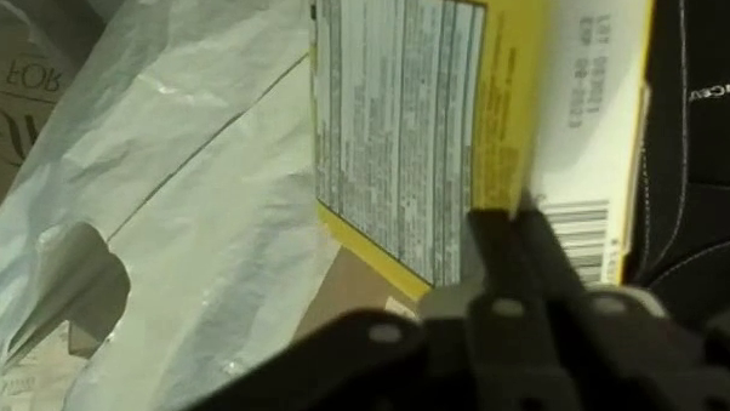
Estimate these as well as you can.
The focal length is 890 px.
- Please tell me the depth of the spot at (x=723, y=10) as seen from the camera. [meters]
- Roughly 0.472 meters
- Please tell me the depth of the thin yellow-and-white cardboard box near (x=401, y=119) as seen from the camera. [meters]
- Roughly 0.193 meters
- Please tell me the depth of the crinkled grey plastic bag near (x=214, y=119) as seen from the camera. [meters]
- Roughly 0.318 meters
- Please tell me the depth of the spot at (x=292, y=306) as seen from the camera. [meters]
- Roughly 0.355 meters
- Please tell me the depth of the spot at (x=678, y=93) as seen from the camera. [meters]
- Roughly 0.500 meters
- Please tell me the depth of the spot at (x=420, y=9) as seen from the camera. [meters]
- Roughly 0.179 meters
